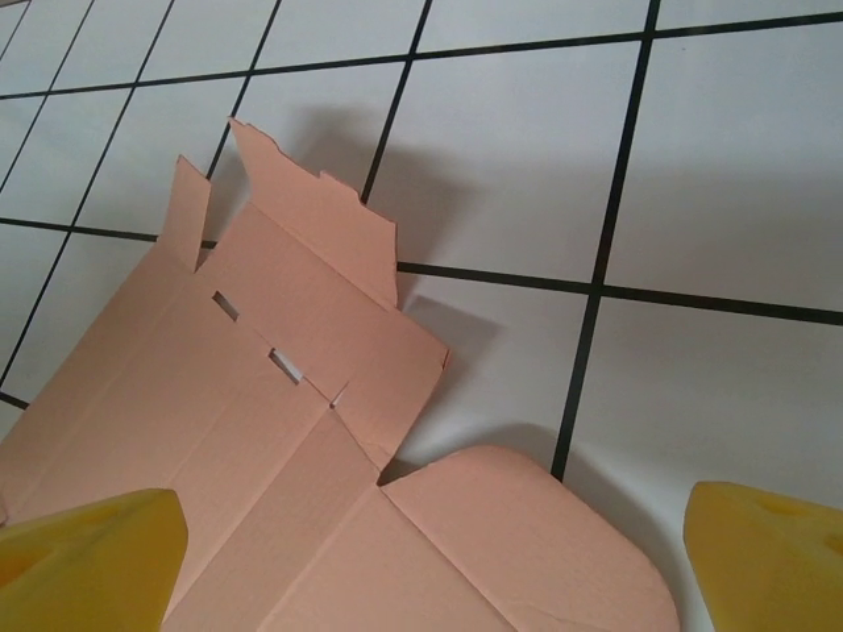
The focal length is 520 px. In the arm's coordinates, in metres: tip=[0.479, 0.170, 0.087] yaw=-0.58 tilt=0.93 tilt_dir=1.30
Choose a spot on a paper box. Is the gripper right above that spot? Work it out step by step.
Paper box: pixel (253, 381)
Where the gripper would land: (524, 524)
Error right in the image ~ -0.107 m
Error up in the image ~ 0.057 m
Image right, in the arm's axes = (cos(yaw), sin(yaw)) = (cos(-0.58), sin(-0.58)) = (0.836, -0.548)
Image up, in the arm's axes = (-sin(yaw), cos(yaw)) = (0.548, 0.836)
Move = error right * image right + error up * image up = -0.107 * (0.836, -0.548) + 0.057 * (0.548, 0.836) = (-0.058, 0.106) m
Goal = tip + move = (0.479, 0.170) + (-0.058, 0.106) = (0.421, 0.276) m
Length of the move = sqrt((-0.058)**2 + 0.106**2) = 0.121 m
Lined up (within 0.02 m)? 0.121 >= 0.02, so no
